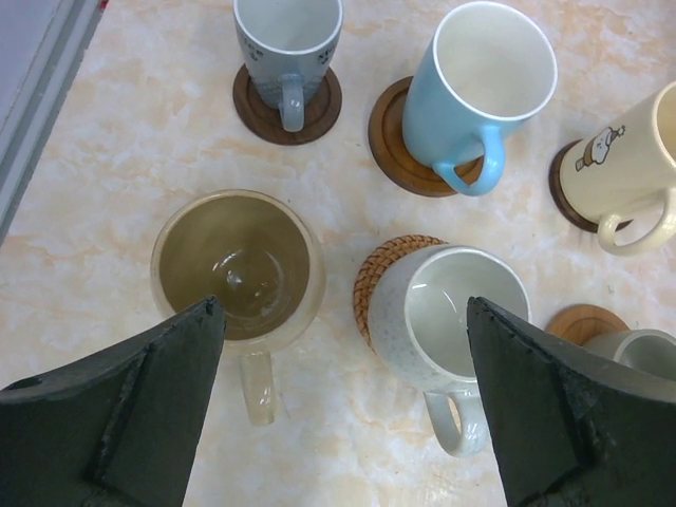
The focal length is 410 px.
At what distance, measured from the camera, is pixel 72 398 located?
67 millimetres

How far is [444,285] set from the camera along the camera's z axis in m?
0.31

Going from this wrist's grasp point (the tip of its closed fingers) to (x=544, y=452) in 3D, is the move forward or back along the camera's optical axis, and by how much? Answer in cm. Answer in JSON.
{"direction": "back", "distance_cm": 5.7}

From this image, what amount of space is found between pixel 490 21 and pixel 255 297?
9.62 inches

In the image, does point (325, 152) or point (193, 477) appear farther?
point (325, 152)

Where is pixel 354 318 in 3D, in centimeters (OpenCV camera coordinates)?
(0.8, 4.9, 31.5)

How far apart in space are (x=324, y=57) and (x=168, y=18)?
0.560 feet

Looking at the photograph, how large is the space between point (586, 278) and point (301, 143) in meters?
0.27

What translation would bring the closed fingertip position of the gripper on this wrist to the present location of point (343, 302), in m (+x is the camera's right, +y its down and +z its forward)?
(-0.001, 0.018, 0.167)

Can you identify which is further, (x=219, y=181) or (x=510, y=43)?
(x=219, y=181)

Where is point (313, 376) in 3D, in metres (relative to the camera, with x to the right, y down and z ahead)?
(-0.022, 0.089, 0.302)

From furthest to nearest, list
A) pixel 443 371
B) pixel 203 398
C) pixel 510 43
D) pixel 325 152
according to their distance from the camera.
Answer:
pixel 325 152 → pixel 510 43 → pixel 443 371 → pixel 203 398

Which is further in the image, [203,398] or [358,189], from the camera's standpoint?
[358,189]

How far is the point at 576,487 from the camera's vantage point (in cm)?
8.0

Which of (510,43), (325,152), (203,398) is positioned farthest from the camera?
(325,152)

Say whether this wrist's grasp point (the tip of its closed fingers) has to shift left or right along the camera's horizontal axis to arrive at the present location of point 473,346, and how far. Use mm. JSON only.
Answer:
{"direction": "right", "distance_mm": 44}

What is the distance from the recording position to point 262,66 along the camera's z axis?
10.52 inches

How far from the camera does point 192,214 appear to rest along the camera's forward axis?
0.738ft

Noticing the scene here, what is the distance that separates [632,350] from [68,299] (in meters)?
0.42

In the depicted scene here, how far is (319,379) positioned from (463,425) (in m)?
0.11

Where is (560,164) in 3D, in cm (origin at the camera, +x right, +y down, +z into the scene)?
(19.3, -8.0, 36.5)

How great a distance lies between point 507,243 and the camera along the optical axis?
348mm

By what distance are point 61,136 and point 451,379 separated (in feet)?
1.07

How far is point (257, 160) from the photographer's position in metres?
0.33

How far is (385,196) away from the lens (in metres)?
0.34

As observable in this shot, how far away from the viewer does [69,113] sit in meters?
0.32

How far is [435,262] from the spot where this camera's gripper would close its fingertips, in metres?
0.11
